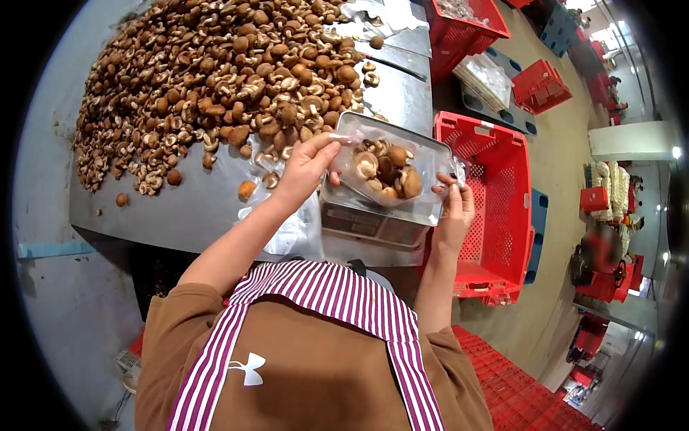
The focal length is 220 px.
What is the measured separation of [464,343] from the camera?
4.397 feet

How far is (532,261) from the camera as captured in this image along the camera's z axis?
1.87 m

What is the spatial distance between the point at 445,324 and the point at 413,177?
0.32 meters

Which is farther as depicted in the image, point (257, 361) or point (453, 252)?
point (453, 252)

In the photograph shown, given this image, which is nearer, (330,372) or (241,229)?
(330,372)

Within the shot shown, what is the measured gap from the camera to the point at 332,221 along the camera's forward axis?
60.3 centimetres

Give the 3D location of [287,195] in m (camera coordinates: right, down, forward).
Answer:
(-0.086, -0.027, 0.297)

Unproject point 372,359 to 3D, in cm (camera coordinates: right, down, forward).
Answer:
(2.5, 16.0, 20.5)

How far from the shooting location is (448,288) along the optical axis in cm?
36.7

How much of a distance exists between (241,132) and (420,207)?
1.753 ft

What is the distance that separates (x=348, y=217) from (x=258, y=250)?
1.002ft

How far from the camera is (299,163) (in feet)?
0.96

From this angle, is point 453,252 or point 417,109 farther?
point 417,109

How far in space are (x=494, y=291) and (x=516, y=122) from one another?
1.91 m

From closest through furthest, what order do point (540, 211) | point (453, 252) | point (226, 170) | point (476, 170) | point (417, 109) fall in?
1. point (453, 252)
2. point (226, 170)
3. point (417, 109)
4. point (476, 170)
5. point (540, 211)

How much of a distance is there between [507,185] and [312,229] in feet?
2.74

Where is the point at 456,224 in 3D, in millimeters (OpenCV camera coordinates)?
(175, 15, 333)

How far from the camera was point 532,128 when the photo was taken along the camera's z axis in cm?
170.2

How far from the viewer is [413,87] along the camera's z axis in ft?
2.18

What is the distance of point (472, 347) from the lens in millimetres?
1270

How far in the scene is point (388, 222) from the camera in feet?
1.97

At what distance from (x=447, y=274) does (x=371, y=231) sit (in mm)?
294

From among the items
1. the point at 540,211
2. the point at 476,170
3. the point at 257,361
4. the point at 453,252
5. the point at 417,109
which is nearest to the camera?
the point at 257,361
